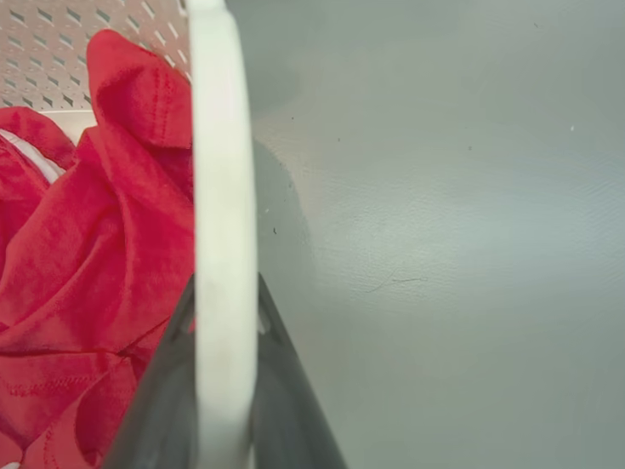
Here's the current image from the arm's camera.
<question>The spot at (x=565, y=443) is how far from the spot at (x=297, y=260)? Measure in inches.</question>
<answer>6.2in</answer>
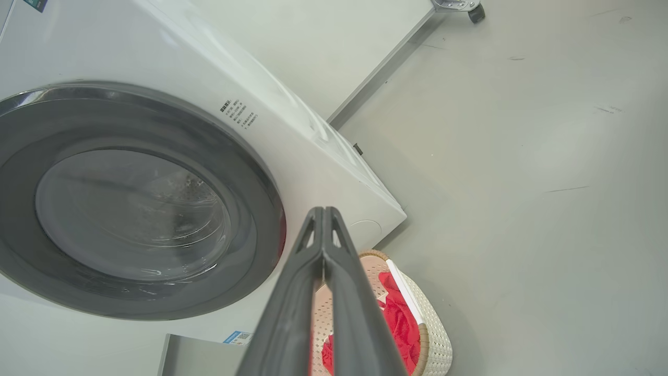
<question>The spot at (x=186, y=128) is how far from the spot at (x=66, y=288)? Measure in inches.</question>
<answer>16.1in</answer>
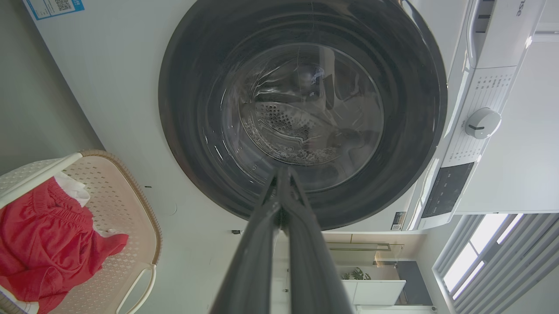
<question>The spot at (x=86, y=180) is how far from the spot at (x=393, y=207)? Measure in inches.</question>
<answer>23.8in</answer>
